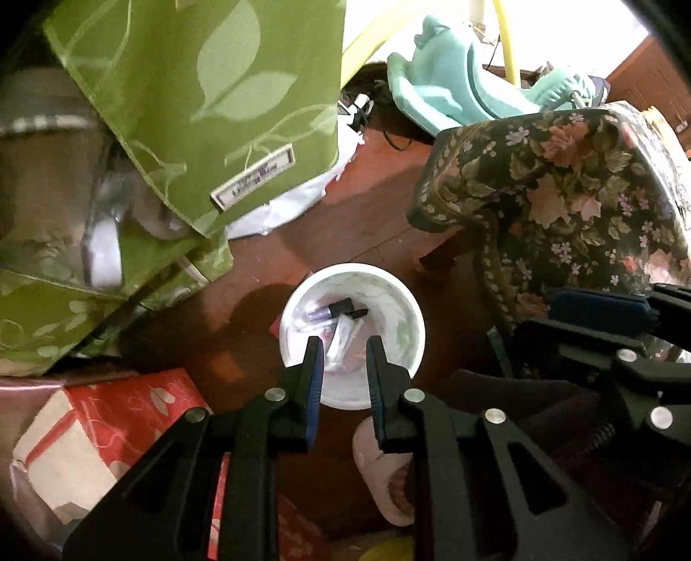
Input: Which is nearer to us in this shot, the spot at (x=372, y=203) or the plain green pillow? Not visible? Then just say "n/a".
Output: n/a
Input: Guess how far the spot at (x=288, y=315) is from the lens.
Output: About 31.1 centimeters.
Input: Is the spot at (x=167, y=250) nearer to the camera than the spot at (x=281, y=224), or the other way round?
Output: That's the spot at (x=167, y=250).
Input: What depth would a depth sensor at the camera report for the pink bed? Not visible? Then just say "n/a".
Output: n/a
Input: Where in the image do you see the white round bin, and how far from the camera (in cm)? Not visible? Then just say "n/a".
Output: (x=389, y=311), 40.3 centimeters
